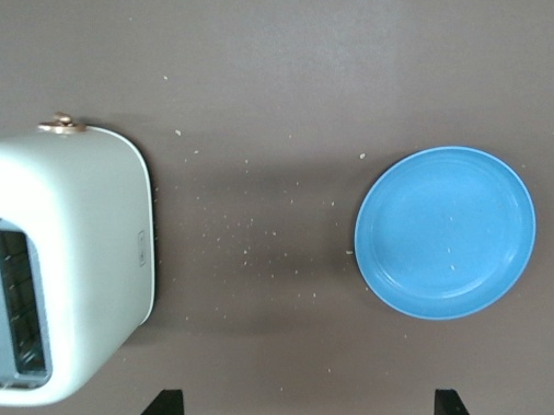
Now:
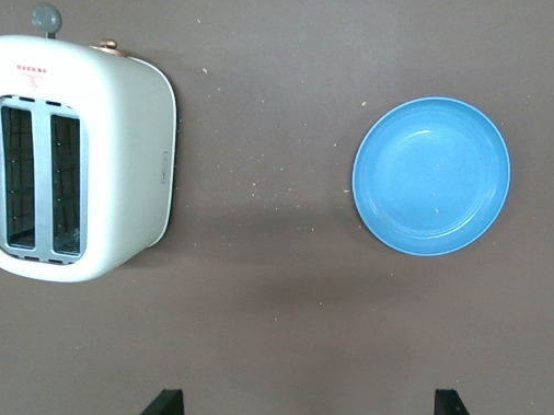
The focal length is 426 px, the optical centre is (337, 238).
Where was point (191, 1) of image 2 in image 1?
[155, 56]
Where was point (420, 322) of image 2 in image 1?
[440, 383]
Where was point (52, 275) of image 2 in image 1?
[19, 400]
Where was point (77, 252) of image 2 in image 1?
[44, 372]
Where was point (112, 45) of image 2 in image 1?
[66, 121]
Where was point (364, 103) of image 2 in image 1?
[362, 155]
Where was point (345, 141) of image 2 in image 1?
[344, 199]
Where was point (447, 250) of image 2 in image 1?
[466, 310]
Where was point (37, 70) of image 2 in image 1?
out of view
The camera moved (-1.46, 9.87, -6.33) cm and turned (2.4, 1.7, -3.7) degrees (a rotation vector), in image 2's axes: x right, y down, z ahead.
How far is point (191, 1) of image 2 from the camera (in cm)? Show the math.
Same point in image 1: (155, 56)
Lens distortion: small
With the camera's turn undone = (155, 56) rotated by (-2.4, -1.7, 3.7) degrees = (155, 63)
Disparity in y = 63 - 1 = 62 px
Pixels from centre = 63 - 238 = -175 px
Depth = (focal length × move down - pixels from centre × move ahead) / disparity = (426 × 9.87 - (-175) × (-6.33)) / 62 = (4204.62 - 1107.75) / 62 = 3096.87 / 62 = 49.9 cm
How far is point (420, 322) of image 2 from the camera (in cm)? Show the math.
Same point in image 1: (440, 383)
Lens distortion: small
With the camera's turn undone = (440, 383) rotated by (-2.4, -1.7, 3.7) degrees = (418, 408)
Disparity in y = 408 - 322 = 86 px
Pixels from centre = 408 - 238 = 170 px
Depth = (focal length × move down - pixels from centre × move ahead) / disparity = (426 × 9.87 - 170 × (-6.33)) / 86 = (4204.62 - (-1076.1)) / 86 = 5280.72 / 86 = 61.4 cm
